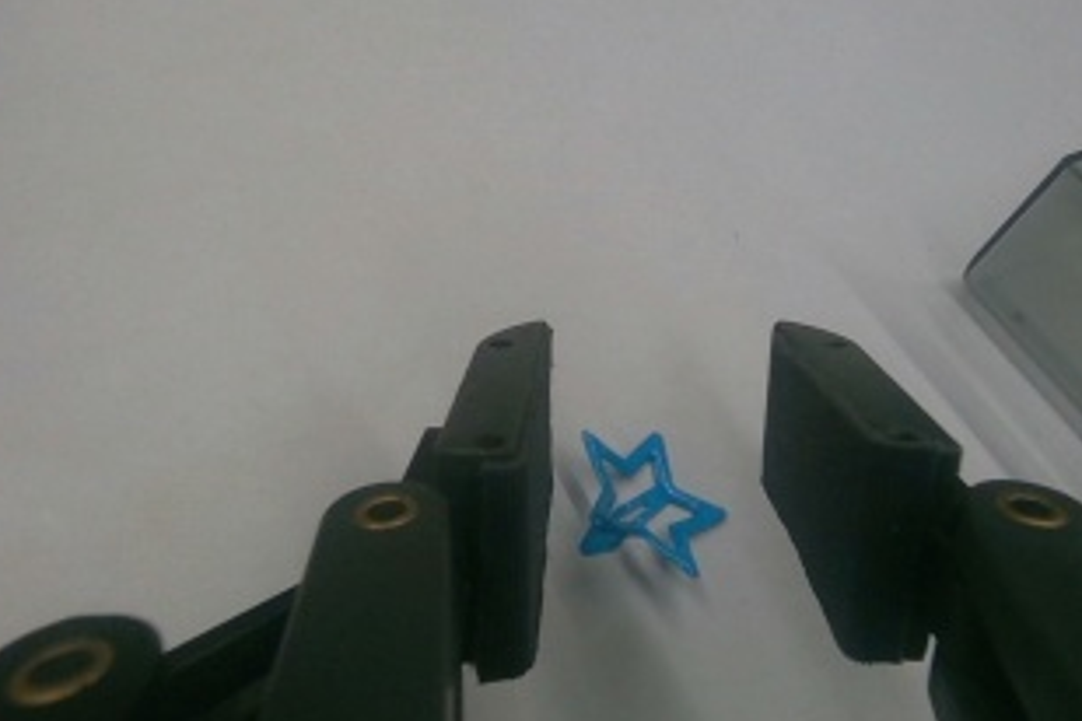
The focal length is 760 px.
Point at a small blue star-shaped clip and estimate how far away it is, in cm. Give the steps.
Position in the image: (646, 505)
Edges: (598, 501), (717, 505)
Size in pixels = sqrt((717 - 598)**2 + (505 - 501)**2) = 119 px
Physical size ~ 2.2 cm
Distance = focal length * physical size / size in pixels = 760 * 2.2 / 119 = 14.1 cm
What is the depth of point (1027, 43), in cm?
27.7
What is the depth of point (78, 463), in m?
0.12
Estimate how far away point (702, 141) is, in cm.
20.3
